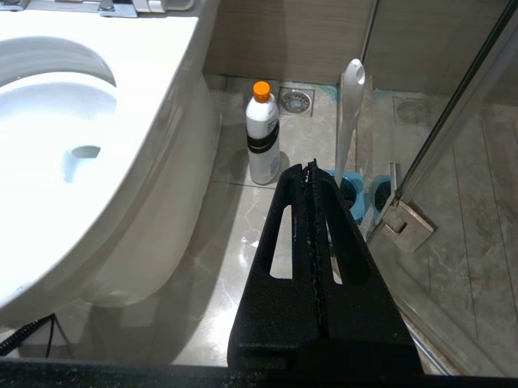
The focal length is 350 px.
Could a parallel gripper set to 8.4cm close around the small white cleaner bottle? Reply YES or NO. YES
